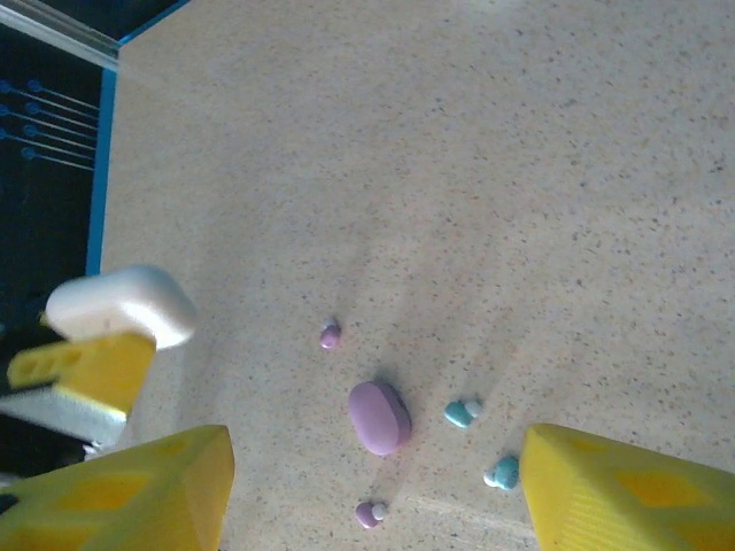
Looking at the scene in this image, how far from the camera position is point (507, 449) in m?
0.320

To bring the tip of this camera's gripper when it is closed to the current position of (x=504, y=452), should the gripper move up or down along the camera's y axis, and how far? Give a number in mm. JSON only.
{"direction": "down", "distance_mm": 89}

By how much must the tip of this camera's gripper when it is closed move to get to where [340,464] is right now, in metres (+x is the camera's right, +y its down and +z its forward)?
(-0.027, 0.132, 0.313)

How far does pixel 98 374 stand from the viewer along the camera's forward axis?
19.0 centimetres

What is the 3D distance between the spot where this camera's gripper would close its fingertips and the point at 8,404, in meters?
0.188

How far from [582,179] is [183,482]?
31.2cm

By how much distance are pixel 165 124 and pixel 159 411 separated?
0.399m

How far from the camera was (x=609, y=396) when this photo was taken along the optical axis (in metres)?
0.287

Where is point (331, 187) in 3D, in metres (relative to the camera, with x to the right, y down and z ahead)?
(-0.037, -0.091, 0.443)

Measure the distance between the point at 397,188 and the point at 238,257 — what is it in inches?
8.67

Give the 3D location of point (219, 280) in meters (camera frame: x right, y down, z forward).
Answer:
(-0.177, 0.001, 0.534)

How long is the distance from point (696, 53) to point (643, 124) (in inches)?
1.90

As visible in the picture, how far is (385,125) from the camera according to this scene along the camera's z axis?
1.347 feet

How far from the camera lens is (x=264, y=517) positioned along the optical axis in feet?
1.498

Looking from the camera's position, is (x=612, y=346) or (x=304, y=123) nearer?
(x=612, y=346)

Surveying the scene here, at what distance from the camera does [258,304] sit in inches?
19.26

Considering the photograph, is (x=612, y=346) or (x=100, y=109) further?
(x=100, y=109)

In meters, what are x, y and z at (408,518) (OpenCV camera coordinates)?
(0.032, 0.193, 0.362)

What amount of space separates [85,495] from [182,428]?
1.771 ft

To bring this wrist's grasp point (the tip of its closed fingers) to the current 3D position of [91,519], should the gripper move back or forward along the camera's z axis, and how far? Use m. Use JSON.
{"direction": "back", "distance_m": 0.035}

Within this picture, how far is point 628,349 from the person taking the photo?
0.283m

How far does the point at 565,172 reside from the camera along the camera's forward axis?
31.5cm

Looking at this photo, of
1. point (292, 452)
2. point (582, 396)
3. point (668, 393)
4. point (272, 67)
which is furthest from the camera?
point (272, 67)

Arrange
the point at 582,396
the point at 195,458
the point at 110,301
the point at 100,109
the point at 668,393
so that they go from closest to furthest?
the point at 195,458
the point at 110,301
the point at 668,393
the point at 582,396
the point at 100,109

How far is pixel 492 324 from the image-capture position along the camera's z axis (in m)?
0.336

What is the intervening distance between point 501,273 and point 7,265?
748 millimetres
